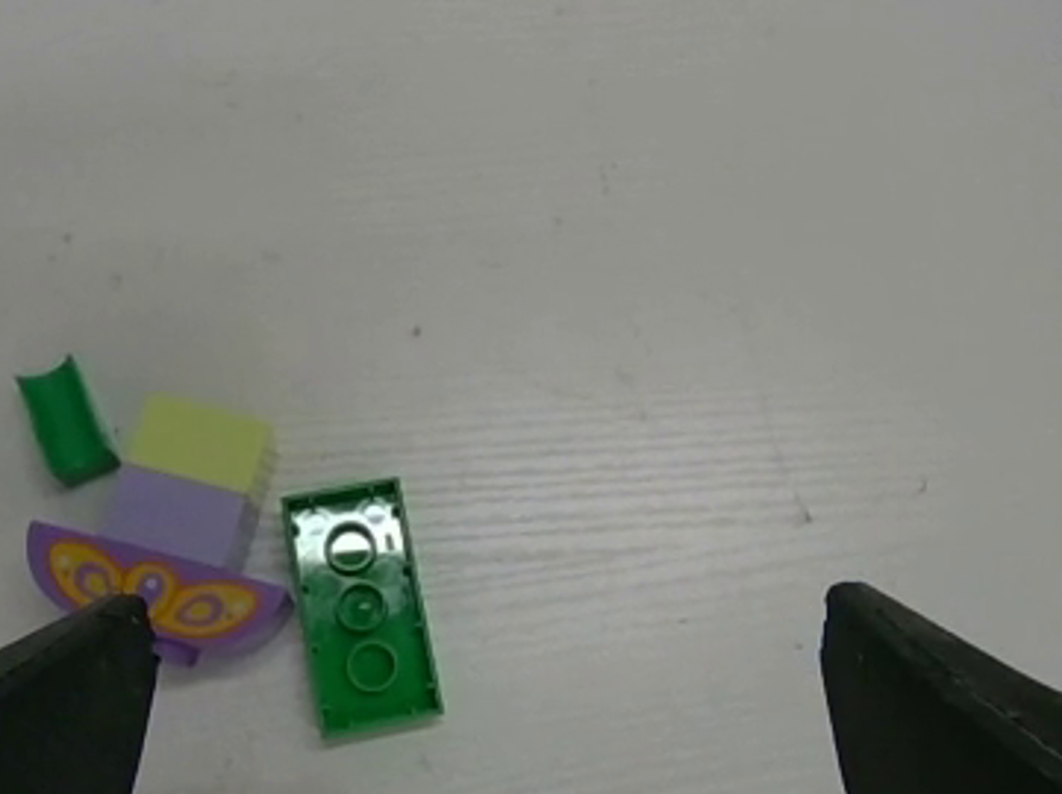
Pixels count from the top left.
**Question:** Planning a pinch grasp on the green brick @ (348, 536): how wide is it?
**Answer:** Around 32 millimetres

